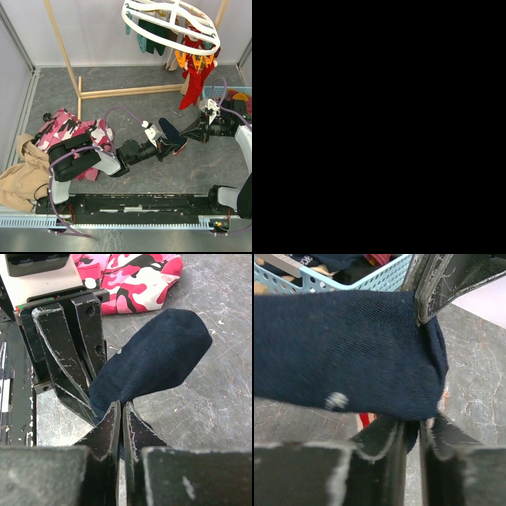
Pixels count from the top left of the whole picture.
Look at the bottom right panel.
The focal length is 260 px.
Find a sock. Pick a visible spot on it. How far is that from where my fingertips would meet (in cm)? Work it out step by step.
Where the fingertips would meet: at (413, 395), depth ≈ 14.9 cm
Sock: at (308, 353), depth ≈ 7.6 cm
Ahead = object depth - fingertip depth = 7.6 - 14.9 = -7.3 cm
Right of the fingertips ≈ -3.0 cm
Down from the fingertips ≈ -2.1 cm
Distance = √(ahead² + right² + down²) = √((-7.3)² + (-3.0)² + (-2.1)²) = 8.2 cm
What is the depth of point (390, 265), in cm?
38.2
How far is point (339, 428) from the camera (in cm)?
26.7
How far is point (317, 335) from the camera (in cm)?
7.8
